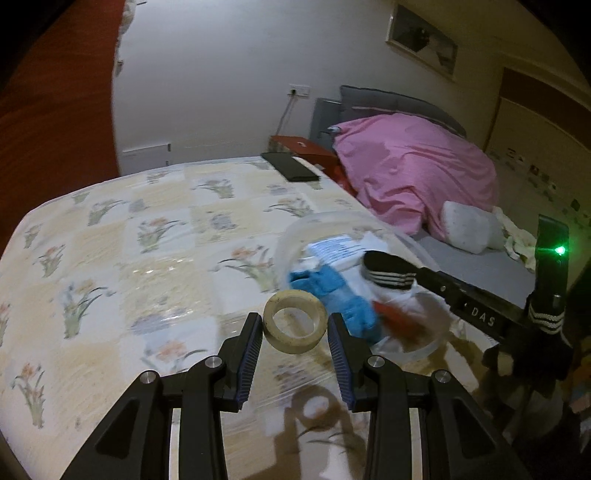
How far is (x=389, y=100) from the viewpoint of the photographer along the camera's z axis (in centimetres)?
138.4

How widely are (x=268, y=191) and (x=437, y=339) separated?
0.35 m

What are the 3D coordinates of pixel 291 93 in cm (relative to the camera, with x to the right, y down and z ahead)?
(-4.5, -126.9, 139.3)

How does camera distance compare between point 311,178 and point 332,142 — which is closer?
point 311,178

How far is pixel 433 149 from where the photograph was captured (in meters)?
1.01

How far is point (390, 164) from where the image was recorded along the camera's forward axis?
1.00 m

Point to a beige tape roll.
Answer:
[296, 338]

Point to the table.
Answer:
[148, 240]

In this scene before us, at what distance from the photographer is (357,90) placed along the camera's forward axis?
1.30 m

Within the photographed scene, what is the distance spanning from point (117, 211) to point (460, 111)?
10.673 ft

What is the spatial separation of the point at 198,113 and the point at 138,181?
52.77 inches

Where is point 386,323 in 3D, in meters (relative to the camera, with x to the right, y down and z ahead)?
(0.090, 0.064, 0.212)

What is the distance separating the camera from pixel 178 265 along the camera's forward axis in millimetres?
246

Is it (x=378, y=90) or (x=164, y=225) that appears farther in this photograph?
(x=378, y=90)

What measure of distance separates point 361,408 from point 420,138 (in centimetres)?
144.4

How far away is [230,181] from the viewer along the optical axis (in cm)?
40.7

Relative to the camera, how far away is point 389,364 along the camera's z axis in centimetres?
7.6

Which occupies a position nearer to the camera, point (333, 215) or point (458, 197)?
point (333, 215)

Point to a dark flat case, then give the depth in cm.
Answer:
(290, 166), 49.1 cm

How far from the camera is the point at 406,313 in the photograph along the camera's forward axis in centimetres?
22.4
